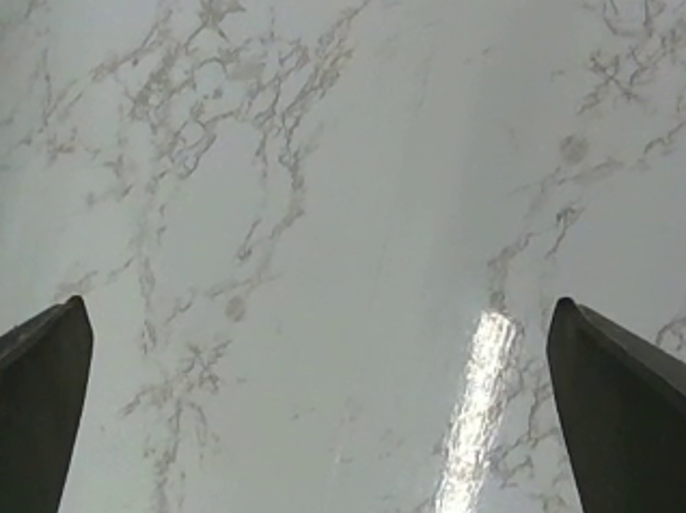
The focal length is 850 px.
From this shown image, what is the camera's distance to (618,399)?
118 mm

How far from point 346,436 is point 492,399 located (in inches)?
2.99

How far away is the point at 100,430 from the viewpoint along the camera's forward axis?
487 mm

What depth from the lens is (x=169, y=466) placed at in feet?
1.508

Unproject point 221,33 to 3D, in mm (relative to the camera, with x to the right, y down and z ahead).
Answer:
(-72, -131, 488)

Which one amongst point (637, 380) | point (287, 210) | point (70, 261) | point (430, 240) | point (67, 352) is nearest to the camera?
point (637, 380)

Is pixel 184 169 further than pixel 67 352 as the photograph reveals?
Yes

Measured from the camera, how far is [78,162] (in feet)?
1.734

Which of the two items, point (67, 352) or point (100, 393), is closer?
point (67, 352)

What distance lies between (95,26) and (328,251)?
24.1 cm

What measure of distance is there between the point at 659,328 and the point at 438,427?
0.106 meters

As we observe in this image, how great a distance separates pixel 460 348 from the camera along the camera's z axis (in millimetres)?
391

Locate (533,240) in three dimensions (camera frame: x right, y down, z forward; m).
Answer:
(0.086, -0.008, 0.382)

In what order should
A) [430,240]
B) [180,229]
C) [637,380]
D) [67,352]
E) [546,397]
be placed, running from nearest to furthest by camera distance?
[637,380] → [67,352] → [546,397] → [430,240] → [180,229]

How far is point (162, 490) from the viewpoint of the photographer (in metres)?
0.459

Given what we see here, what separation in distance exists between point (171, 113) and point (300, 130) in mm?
94

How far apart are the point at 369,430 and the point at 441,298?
71 mm

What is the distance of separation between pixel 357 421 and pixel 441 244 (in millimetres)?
94

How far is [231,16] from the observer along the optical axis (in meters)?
0.487

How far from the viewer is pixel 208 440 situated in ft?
1.477

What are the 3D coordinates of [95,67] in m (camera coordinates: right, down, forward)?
(-0.160, -0.122, 0.536)

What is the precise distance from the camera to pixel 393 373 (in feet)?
1.330
